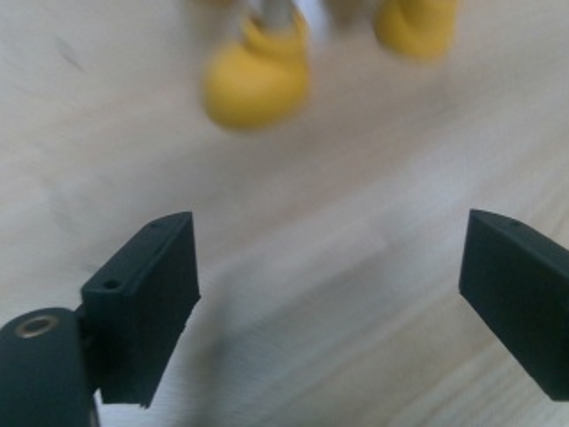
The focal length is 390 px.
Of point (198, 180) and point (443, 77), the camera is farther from point (443, 77).
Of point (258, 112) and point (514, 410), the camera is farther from point (258, 112).
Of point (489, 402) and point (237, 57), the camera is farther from point (237, 57).
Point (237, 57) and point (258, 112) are 21 mm apart.
